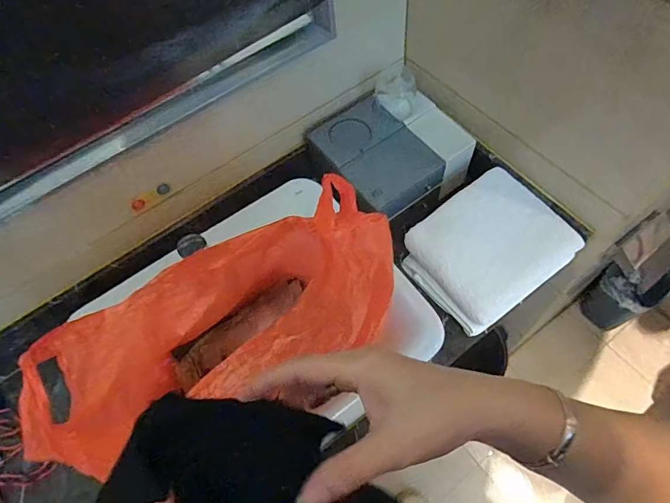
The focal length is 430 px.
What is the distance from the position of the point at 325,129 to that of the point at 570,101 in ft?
1.436

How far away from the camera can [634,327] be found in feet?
4.569

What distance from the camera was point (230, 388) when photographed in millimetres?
501

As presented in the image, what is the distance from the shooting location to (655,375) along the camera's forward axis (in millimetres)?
1316

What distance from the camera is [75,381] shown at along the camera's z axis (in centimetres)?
48.2

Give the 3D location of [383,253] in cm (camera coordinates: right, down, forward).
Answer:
(6.0, 0.3, 51.9)

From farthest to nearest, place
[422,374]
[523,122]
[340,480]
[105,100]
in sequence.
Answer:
[523,122] → [105,100] → [422,374] → [340,480]

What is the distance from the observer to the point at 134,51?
664 mm

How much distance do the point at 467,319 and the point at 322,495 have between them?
586mm

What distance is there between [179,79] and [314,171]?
306mm

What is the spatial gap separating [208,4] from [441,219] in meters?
0.511

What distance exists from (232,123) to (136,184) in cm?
20.0

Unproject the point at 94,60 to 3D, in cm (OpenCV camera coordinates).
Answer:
(-34.7, -27.5, 64.4)

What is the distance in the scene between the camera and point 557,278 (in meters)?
1.464

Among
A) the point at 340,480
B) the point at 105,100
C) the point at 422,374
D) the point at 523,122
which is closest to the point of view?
the point at 340,480

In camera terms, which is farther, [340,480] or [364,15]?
[364,15]

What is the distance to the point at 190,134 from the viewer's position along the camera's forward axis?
0.769 metres

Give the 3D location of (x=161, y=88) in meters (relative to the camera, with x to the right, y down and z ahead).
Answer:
(-0.277, -0.260, 0.707)

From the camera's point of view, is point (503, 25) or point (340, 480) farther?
point (503, 25)

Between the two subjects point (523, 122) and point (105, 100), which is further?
point (523, 122)

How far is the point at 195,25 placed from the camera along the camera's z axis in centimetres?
67.4

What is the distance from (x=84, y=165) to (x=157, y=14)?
0.829ft

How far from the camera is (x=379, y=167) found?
32.70 inches
